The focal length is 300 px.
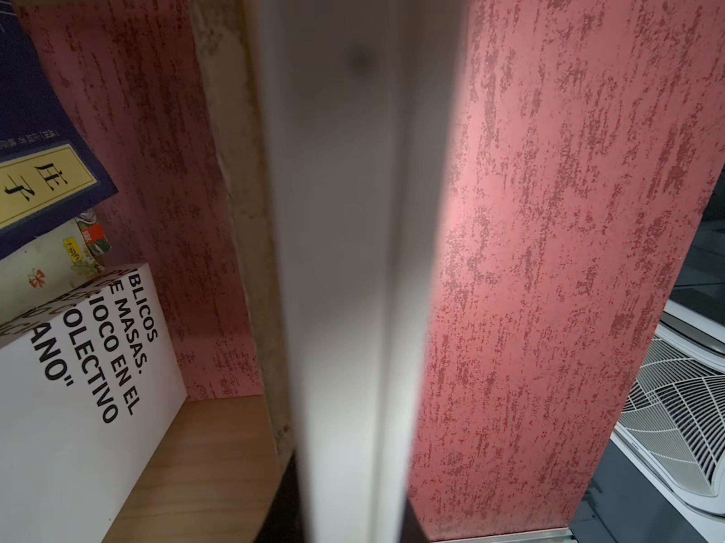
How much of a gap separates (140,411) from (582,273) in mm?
550

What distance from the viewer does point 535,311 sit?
1.520ft

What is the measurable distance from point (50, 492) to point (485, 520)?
0.784m

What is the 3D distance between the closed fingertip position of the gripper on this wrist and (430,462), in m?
0.582

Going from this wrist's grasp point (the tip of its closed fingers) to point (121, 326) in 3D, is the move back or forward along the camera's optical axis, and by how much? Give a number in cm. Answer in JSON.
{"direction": "forward", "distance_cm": 15.3}

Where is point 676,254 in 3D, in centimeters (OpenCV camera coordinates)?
(43.2, -2.2, 45.3)

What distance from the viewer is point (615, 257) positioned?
441 millimetres

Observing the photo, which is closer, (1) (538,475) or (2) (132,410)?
(2) (132,410)

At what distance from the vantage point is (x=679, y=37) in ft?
1.137

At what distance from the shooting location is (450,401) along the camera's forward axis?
0.522 metres

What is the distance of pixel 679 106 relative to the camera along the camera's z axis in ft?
1.221

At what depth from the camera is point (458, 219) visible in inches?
15.53

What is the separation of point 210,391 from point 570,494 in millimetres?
754

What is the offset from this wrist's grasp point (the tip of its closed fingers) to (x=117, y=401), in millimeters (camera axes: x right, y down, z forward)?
(-198, 52, 145)

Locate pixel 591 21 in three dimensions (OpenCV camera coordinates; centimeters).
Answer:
(23.4, -24.1, 32.9)

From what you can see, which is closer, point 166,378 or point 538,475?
point 166,378

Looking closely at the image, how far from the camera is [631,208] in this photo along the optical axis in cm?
41.5

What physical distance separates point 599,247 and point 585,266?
28 mm

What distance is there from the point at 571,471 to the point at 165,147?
2.847 ft

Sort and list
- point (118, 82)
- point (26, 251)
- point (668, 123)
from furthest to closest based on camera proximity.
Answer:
1. point (668, 123)
2. point (118, 82)
3. point (26, 251)

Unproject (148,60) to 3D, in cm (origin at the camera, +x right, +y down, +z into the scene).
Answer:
(-22.1, -20.3, 29.6)

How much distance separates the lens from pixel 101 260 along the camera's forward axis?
0.883 feet

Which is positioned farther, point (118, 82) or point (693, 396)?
point (693, 396)

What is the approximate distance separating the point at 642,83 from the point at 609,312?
0.939ft

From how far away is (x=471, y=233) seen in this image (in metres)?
0.404

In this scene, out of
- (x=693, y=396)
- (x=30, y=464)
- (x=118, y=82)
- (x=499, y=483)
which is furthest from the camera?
(x=693, y=396)

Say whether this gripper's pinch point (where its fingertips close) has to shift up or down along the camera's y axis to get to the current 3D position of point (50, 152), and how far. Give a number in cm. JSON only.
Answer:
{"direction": "up", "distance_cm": 13.1}
